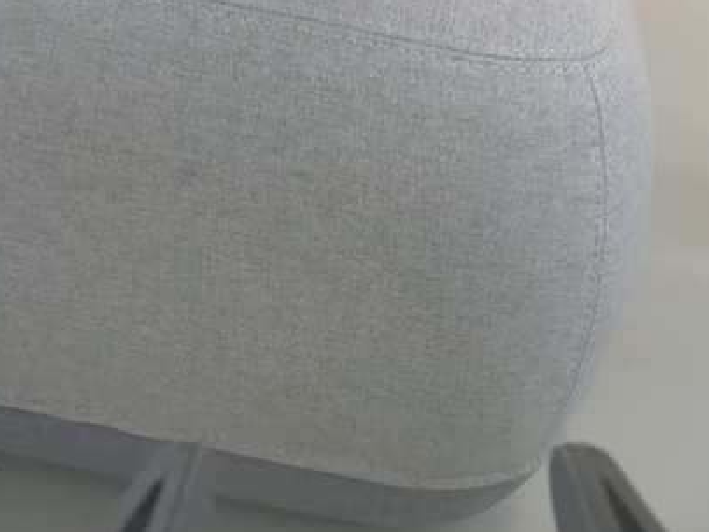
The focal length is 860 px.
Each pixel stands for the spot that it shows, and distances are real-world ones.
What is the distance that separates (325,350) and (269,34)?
13.3cm

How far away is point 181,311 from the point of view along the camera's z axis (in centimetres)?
38.1

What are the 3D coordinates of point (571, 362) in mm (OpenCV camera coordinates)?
(100, 45, 394)

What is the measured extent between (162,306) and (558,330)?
0.573ft

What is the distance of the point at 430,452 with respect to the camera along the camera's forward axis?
1.328ft

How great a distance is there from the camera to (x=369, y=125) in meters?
0.34

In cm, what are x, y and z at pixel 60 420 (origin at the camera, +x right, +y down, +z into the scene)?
(-15.1, 8.0, 44.6)

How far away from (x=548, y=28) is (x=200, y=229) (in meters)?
0.16

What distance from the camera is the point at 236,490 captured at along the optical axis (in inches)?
18.98

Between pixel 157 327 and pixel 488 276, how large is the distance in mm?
148

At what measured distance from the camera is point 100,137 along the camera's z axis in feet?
1.16

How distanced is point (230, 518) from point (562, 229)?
293 mm

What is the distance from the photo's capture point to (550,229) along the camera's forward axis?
0.36 m

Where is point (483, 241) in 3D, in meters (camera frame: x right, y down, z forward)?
(0.052, -0.010, 0.351)

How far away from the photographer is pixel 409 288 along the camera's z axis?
359 millimetres

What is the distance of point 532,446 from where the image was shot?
1.378 ft

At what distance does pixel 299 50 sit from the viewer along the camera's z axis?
34.2cm
